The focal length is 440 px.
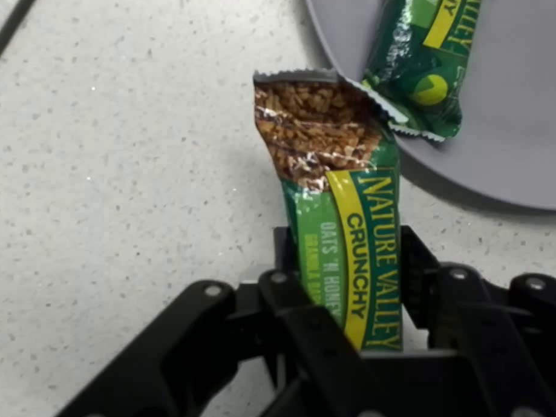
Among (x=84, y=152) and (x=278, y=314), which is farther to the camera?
(x=84, y=152)

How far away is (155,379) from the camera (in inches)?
3.40

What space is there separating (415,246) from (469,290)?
1.42 inches

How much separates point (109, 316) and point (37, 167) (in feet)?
0.265

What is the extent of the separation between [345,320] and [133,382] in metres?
0.082

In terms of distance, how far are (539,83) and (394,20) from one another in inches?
3.45

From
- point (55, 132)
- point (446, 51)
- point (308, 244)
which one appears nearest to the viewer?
point (308, 244)

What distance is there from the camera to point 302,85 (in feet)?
0.497

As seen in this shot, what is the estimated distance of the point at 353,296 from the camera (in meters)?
0.150

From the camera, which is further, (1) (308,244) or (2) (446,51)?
(2) (446,51)

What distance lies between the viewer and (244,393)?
223 millimetres

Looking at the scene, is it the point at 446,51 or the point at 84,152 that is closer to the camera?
the point at 446,51

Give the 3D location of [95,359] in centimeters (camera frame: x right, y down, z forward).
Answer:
(-9.1, 7.5, 21.7)

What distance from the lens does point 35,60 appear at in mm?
208

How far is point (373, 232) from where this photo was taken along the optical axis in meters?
0.150

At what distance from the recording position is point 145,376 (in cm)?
8.7

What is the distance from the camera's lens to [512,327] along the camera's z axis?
0.095 metres

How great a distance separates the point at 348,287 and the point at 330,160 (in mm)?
44

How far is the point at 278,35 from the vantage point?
0.215 m

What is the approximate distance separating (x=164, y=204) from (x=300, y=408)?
0.152 metres

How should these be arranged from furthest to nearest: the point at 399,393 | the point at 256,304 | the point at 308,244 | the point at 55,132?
the point at 55,132 → the point at 308,244 → the point at 256,304 → the point at 399,393

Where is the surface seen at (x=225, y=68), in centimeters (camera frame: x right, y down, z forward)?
(-2.5, -6.8, 21.4)

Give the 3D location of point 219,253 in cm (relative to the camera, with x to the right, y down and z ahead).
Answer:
(-2.9, 2.3, 21.8)
